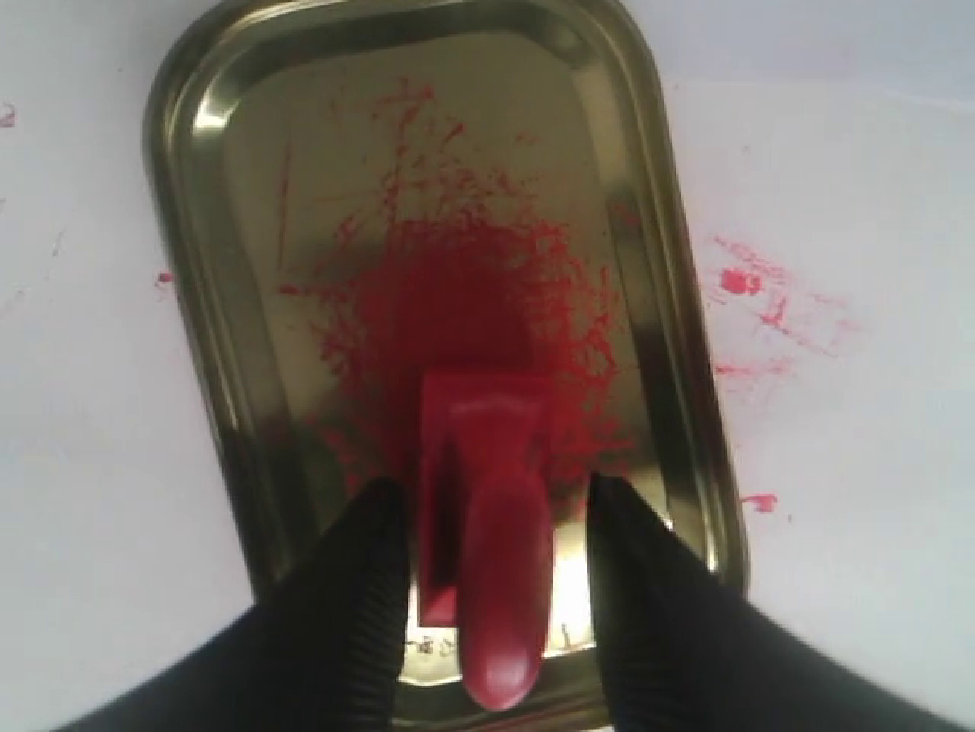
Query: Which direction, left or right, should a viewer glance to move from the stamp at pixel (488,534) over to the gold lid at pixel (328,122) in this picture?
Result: left
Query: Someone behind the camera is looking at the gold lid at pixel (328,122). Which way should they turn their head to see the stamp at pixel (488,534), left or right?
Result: right
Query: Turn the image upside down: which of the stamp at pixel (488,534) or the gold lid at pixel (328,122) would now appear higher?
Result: the stamp
